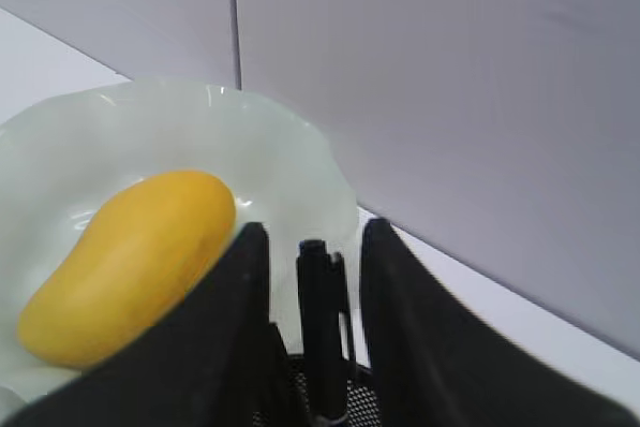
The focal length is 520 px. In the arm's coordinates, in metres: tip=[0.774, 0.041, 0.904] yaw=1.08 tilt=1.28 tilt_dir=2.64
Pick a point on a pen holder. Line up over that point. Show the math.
Pen holder: pixel (360, 402)
Spot straight below the gripper: (318, 262)
Error right in the image ≈ 0.021 m
Error up in the image ≈ 0.020 m, ignoring height (the point only appears below the landing spot because of the viewpoint)
Image right, in the arm's axes = (cos(yaw), sin(yaw)) = (cos(1.08), sin(1.08)) = (0.471, 0.882)
Image up, in the arm's axes = (-sin(yaw), cos(yaw)) = (-0.882, 0.471)
Move = error right × image right + error up × image up = 0.021 × (0.471, 0.882) + 0.020 × (-0.882, 0.471) = (-0.008, 0.028) m
New position = tip + move = (0.774, 0.041) + (-0.008, 0.028) = (0.766, 0.069) m
Distance to move = √((-0.008)² + 0.028²) = 0.029 m
Lined up to begin with (within 0.02 m)? 0.029 ≥ 0.02, so no
